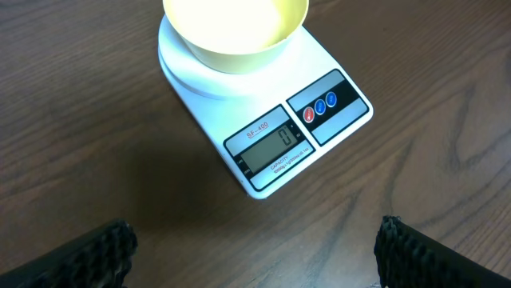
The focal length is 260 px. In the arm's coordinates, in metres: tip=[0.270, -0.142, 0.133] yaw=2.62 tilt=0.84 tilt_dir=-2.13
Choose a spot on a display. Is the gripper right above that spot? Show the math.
Display: at (279, 141)
Spot straight below the gripper: (249, 243)
Error right in the picture: about 0.026 m
Error up in the picture: about 0.088 m
Picture right, in the arm's axes = (cos(yaw), sin(yaw)) = (cos(2.62), sin(2.62)) = (-0.867, 0.498)
Picture up, in the arm's axes = (-sin(yaw), cos(yaw)) = (-0.498, -0.867)
Move = error right * picture right + error up * picture up = 0.026 * (-0.867, 0.498) + 0.088 * (-0.498, -0.867) = (-0.066, -0.063) m
Target = tip + move = (0.270, -0.142) + (-0.066, -0.063) = (0.204, -0.205) m
Distance to move = sqrt((-0.066)^2 + (-0.063)^2) = 0.091 m
Lined up (within 0.02 m)? 0.091 >= 0.02, so no
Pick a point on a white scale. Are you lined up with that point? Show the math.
White scale: at (275, 114)
Spot straight below the gripper: (249, 243)
Error right in the picture: about 0.022 m
Error up in the picture: about 0.112 m
Picture right, in the arm's axes = (cos(yaw), sin(yaw)) = (cos(2.62), sin(2.62)) = (-0.867, 0.498)
Picture up, in the arm's axes = (-sin(yaw), cos(yaw)) = (-0.498, -0.867)
Move = error right * picture right + error up * picture up = 0.022 * (-0.867, 0.498) + 0.112 * (-0.498, -0.867) = (-0.075, -0.086) m
Target = tip + move = (0.270, -0.142) + (-0.075, -0.086) = (0.195, -0.228) m
Distance to move = sqrt((-0.075)^2 + (-0.086)^2) = 0.114 m
Lined up (within 0.02 m)? 0.114 >= 0.02, so no
